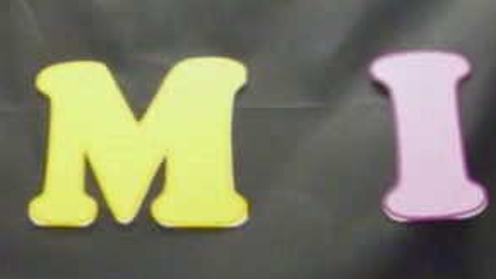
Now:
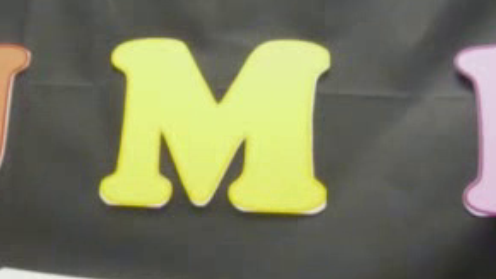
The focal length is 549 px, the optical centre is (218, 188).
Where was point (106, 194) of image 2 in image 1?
[35, 215]
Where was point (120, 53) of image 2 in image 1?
[44, 77]
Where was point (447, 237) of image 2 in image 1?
[371, 243]
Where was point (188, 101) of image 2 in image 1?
[110, 122]
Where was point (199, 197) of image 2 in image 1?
[123, 215]
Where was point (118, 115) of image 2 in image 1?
[44, 138]
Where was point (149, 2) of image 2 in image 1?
[72, 26]
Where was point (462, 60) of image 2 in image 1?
[378, 68]
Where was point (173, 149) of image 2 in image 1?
[97, 169]
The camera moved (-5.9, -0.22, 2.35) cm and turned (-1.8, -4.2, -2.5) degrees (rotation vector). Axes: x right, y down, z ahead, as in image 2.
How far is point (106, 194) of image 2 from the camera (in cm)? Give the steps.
Match in image 1: (35, 215)
Lens distortion: too large to triangulate
Depth by eye ≈ 85.6 cm
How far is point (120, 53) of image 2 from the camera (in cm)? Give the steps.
Match in image 1: (44, 77)
Lens distortion: too large to triangulate
Depth by eye ≈ 85.6 cm
